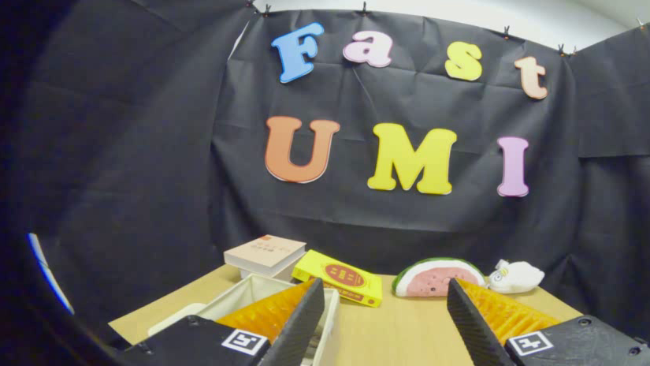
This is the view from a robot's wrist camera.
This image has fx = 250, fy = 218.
Q: The yellow box at (339, 276) to point (406, 319), how far?
A: Around 242 millimeters.
Q: Straight-line distance, the pale book at (264, 253) to the watermelon-slice toy at (436, 276)?
A: Around 531 millimeters.
Q: How far is the watermelon-slice toy at (436, 276) from where the picture was taken?
A: Around 667 millimeters.
Q: From where the camera stands, is point (535, 82) or the small white plush toy at (516, 276) closer?
A: The small white plush toy at (516, 276).
Q: Tell me the distance between the small white plush toy at (516, 276) and point (421, 67).
A: Around 1119 millimeters.
Q: Say which is nearer to the lens: the pale book at (264, 253) or point (421, 67).
A: The pale book at (264, 253).
